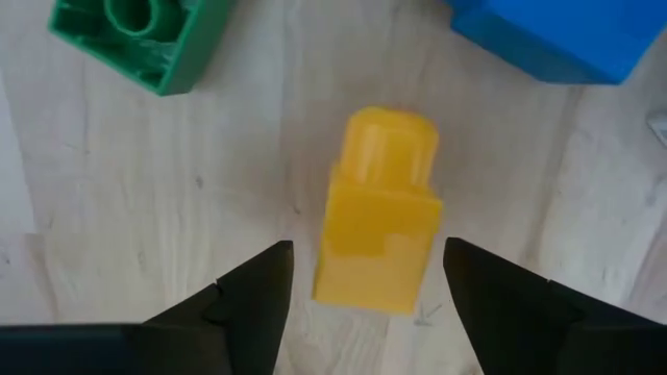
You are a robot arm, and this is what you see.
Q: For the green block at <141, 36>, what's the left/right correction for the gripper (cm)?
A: 6.1 centimeters to the left.
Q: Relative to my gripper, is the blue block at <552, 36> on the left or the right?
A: Right.
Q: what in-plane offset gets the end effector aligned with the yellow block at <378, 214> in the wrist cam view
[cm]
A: 0.1 centimeters to the right; 1.9 centimeters up.
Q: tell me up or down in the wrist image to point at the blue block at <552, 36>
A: Up.
